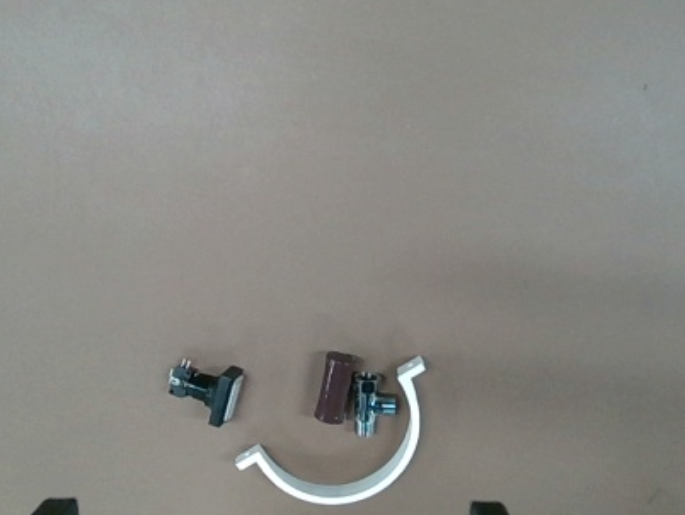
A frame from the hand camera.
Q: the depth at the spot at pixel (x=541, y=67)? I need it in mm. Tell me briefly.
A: 576 mm from the camera.
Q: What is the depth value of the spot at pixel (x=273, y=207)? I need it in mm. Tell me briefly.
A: That's 588 mm.
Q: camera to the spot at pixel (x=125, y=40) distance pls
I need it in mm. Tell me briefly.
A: The spot at pixel (x=125, y=40) sits about 564 mm away.
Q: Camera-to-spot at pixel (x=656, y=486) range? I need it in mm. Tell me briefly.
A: It's roughly 637 mm from the lens.
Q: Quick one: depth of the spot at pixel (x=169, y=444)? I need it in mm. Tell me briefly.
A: Depth: 619 mm.
